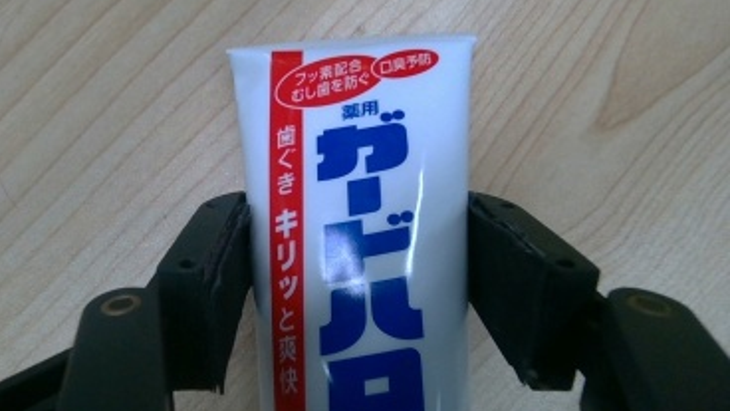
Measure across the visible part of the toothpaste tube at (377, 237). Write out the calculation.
Actual span: about 4.0 cm
Opposite edges: (252, 237), (465, 237)
Span in pixels = 465 - 252 = 213 px
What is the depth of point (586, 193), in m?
0.113
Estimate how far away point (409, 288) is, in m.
0.087
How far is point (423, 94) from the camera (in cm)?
9.6
